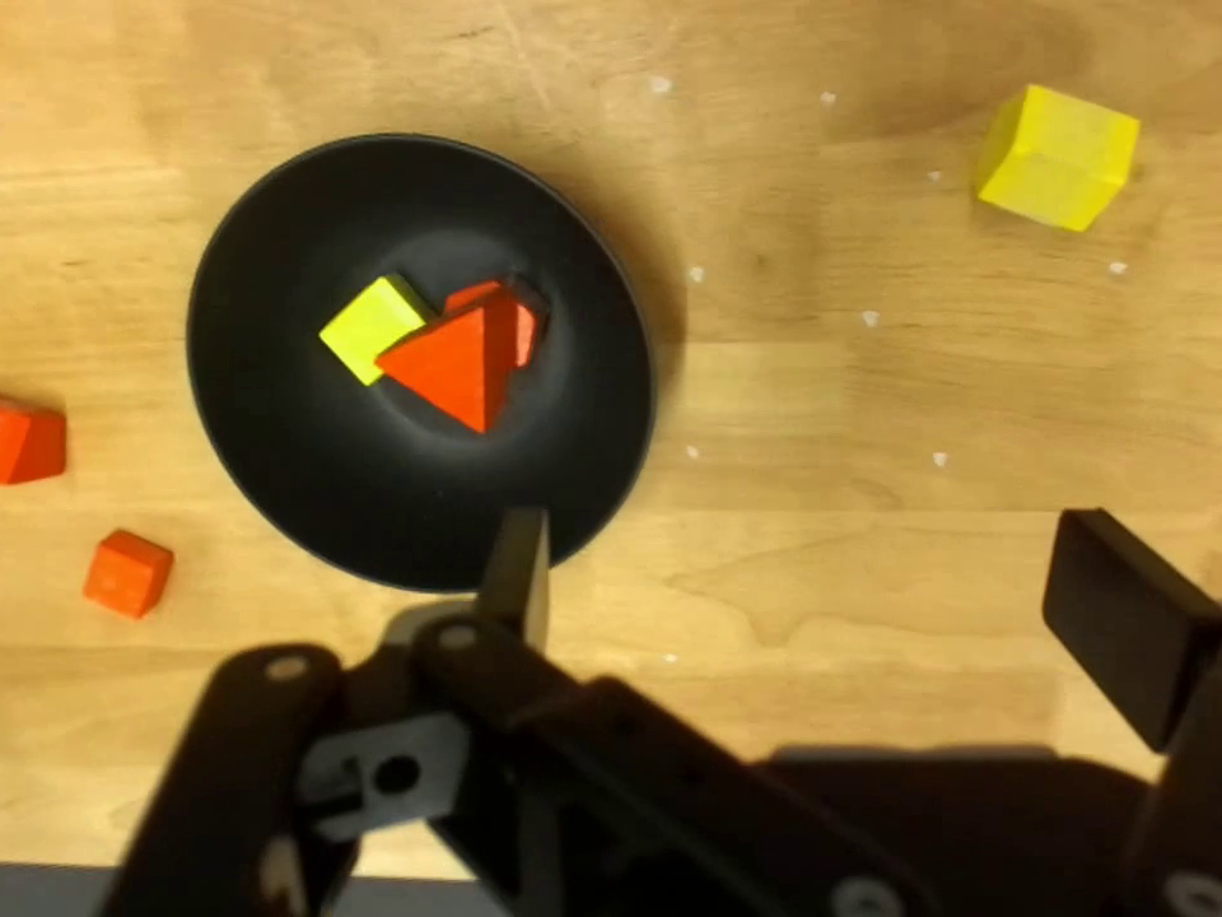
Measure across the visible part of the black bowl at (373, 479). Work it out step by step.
Real size ~ 16.6 cm
Edges: (205, 428), (631, 292)
Apparent size = sqrt((631 - 205)**2 + (428 - 292)**2) = 447 px
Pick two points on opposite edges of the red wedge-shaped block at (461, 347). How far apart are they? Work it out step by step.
Real size ~ 4.7 cm
Edges: (429, 400), (498, 290)
Apparent size = sqrt((498 - 429)**2 + (400 - 290)**2) = 130 px
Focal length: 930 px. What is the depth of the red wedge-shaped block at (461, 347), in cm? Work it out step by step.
Distance = focal length * real size / apparent size = 930 * 4.7 / 130 = 33.6 cm
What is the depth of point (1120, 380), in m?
0.379
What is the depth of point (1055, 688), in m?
0.434
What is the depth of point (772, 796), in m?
0.079
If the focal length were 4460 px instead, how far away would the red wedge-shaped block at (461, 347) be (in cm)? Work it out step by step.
Distance = focal length * real size / apparent size = 4460 * 4.7 / 130 = 161.2 cm
